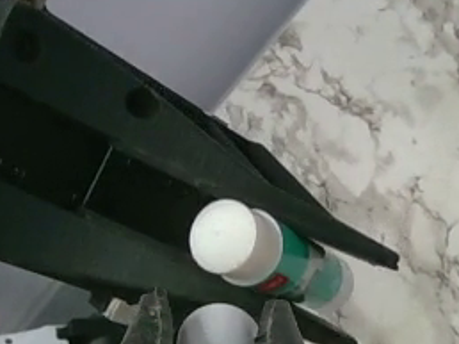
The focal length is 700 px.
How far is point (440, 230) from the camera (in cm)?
52.6
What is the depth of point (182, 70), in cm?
74.7
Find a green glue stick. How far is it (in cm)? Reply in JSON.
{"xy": [241, 243], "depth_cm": 16.3}
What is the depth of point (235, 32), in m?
0.75
